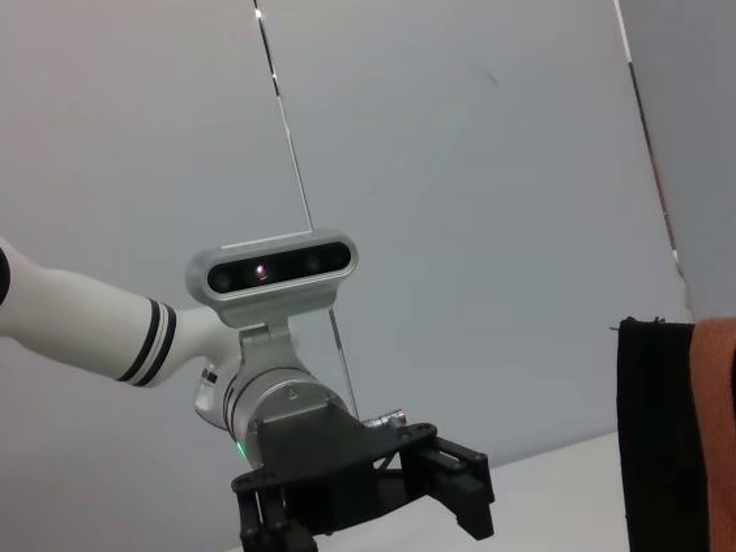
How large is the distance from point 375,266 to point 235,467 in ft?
0.857

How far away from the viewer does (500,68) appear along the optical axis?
35.96 inches

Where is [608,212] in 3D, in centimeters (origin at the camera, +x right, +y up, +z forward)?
(28.5, 7.6, 93.0)

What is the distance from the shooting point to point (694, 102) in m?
0.851

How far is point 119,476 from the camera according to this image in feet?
2.708

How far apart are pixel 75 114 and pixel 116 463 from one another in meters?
0.366

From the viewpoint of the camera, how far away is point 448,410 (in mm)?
890

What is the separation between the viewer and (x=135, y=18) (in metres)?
0.858

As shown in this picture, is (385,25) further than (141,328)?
Yes

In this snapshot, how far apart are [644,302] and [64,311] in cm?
68.2

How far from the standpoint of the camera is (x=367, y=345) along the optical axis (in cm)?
87.8

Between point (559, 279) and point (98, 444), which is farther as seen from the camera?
point (559, 279)

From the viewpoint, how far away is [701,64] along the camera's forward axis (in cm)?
82.6

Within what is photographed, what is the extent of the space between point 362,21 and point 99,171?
330 millimetres

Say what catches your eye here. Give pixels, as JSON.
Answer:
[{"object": "bag", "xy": [707, 446]}]

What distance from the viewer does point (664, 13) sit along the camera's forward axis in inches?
33.96

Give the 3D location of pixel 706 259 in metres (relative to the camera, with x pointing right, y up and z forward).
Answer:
(0.386, 0.019, 0.897)
